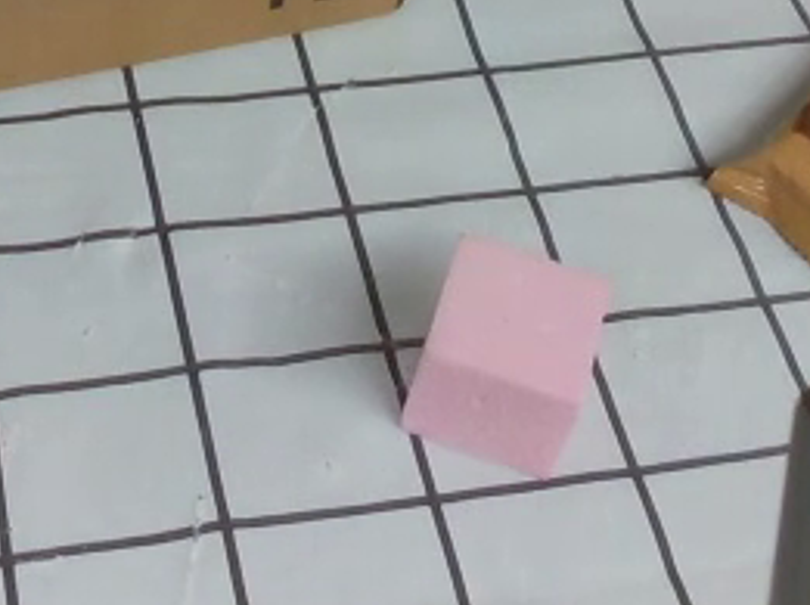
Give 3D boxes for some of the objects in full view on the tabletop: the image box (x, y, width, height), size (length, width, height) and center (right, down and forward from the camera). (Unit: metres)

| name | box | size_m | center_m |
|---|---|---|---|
| pink cube | [403, 239, 205, 239] | [0.035, 0.034, 0.034] | [0.021, 0.013, 0.429] |

